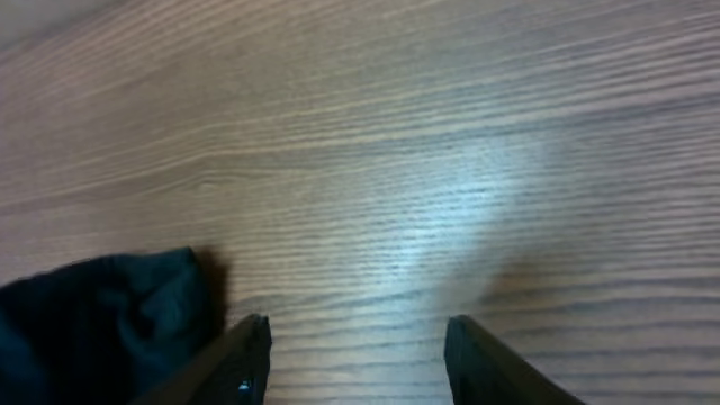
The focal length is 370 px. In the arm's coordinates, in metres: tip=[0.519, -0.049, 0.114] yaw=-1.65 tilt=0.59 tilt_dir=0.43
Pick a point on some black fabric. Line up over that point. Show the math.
Black fabric: pixel (106, 320)
Where the gripper would land: (423, 278)
Gap right in the picture ≈ -0.205 m
Gap up in the picture ≈ -0.032 m
Picture right, in the arm's axes = (cos(yaw), sin(yaw)) = (cos(-1.65), sin(-1.65)) = (-0.079, -0.997)
Picture up, in the arm's axes = (-sin(yaw), cos(yaw)) = (0.997, -0.079)
Move = gap right × picture right + gap up × picture up = -0.205 × (-0.079, -0.997) + (-0.032) × (0.997, -0.079) = (-0.016, 0.207) m
Target = tip + move = (0.519, -0.049) + (-0.016, 0.207) = (0.503, 0.158) m
Distance to move = √((-0.016)² + 0.207²) = 0.208 m
Lined up before moving (within 0.02 m)? 0.208 ≥ 0.02, so no
